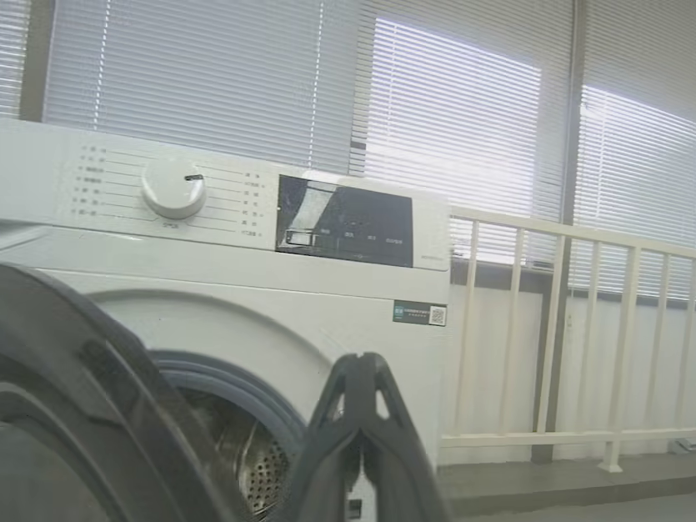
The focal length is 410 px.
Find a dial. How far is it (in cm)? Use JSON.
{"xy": [174, 184], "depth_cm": 36.7}
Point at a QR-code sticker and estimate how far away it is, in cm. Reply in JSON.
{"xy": [437, 313], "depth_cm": 45.4}
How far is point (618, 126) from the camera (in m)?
1.473
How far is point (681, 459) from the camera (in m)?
1.540
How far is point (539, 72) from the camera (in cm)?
138.5
